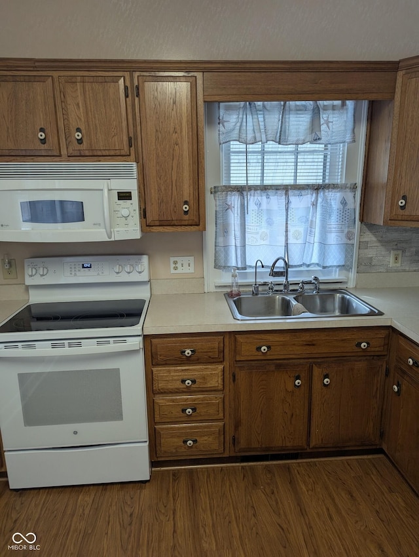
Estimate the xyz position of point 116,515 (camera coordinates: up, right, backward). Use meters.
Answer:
(-1.15, -0.45, -1.83)

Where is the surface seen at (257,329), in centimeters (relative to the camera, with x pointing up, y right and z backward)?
(-26, 25, -193)

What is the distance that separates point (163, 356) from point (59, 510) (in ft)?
2.97

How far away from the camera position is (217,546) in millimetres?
1664

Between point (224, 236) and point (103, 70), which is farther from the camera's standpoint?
point (224, 236)

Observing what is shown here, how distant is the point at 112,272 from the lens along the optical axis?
2.31 metres

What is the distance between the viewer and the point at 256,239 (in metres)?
2.42

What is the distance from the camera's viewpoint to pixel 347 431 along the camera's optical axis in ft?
6.90

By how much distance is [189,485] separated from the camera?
2010 millimetres

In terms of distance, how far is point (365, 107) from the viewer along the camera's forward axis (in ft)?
7.38

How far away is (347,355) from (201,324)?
80 centimetres

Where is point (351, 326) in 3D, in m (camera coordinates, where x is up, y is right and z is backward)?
(-0.25, 0.74, -1.95)

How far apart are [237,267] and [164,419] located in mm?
1008

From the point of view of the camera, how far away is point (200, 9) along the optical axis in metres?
2.13

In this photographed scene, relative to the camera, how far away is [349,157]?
2346 millimetres

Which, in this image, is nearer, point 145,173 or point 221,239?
point 145,173

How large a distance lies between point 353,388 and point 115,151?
1792 millimetres

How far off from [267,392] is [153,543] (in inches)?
34.3

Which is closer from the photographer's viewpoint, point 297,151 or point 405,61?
point 405,61

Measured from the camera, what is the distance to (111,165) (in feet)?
6.37

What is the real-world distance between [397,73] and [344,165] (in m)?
0.55
